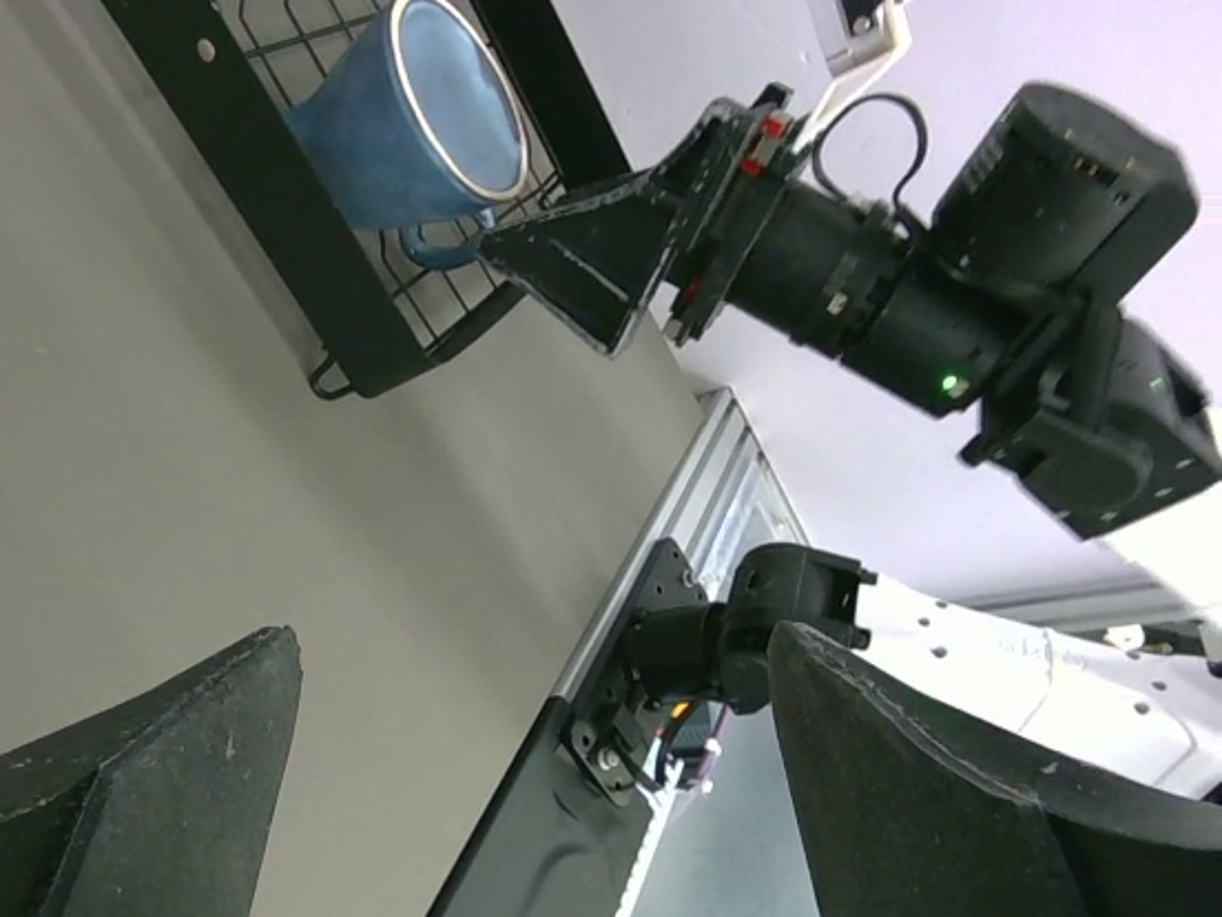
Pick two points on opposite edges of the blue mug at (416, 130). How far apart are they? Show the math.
Actual size ≈ 8.8 cm
Edge pixels: (341, 61), (498, 204)
Size in the image = √((498 - 341)² + (204 - 61)²) = 212 px
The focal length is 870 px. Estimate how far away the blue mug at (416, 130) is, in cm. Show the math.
Distance = focal length · actual size / size in the image = 870 · 8.8 / 212 = 36.1 cm
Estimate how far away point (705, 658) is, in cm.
52.9
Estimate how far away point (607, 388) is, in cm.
63.6
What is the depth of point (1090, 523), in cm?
35.5
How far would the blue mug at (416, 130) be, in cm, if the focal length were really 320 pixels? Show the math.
Distance = focal length · actual size / size in the image = 320 · 8.8 / 212 = 13.3 cm
